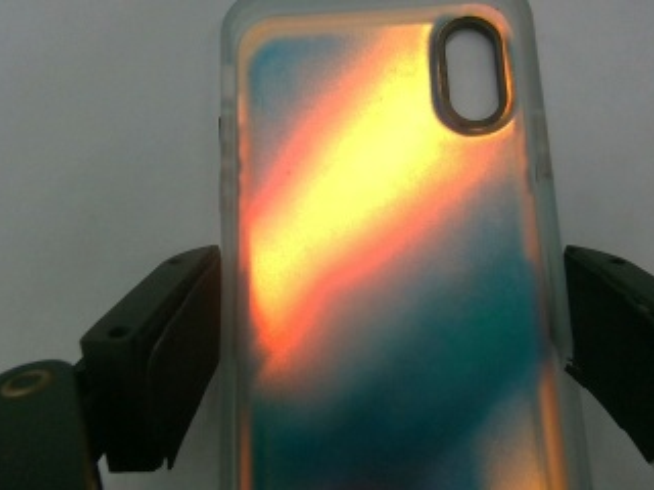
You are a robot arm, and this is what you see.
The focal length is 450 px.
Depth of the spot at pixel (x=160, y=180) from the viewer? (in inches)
4.4 in

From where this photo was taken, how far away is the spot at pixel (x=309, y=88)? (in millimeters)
92 mm

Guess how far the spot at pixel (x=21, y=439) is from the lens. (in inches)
2.0 in

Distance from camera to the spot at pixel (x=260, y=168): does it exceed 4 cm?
yes

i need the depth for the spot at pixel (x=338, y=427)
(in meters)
0.083 m

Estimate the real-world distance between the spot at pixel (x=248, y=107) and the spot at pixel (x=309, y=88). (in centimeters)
1.3 cm

